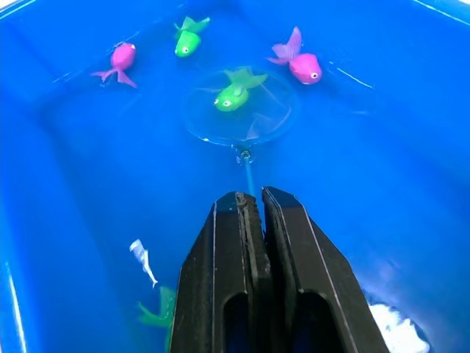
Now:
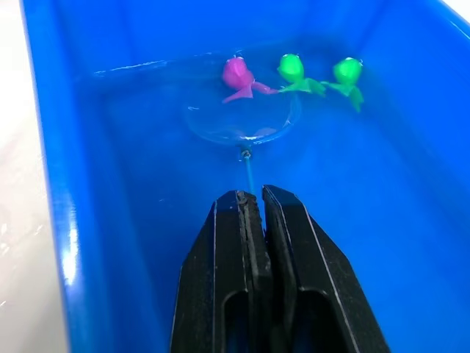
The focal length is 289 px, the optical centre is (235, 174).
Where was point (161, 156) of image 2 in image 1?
[94, 82]
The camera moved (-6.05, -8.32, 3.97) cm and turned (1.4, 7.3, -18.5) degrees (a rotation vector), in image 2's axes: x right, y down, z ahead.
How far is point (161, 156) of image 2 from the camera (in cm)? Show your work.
Same point in image 1: (94, 82)
Lens distortion: small
With the camera's turn undone = (94, 82) rotated by (-1.4, -7.3, 18.5) degrees = (86, 36)
Shift in y = 36 − 156 = -120 px
Pixels from centre = 36 − 174 = -138 px
Depth = (focal length × move down − pixels from centre × move ahead) ÷ shift = (289 × (-8.32) − (-138) × 3.97) ÷ (-120) = (-2404.48 − (-547.86)) ÷ (-120) = -1856.62 ÷ (-120) = 15.5 cm
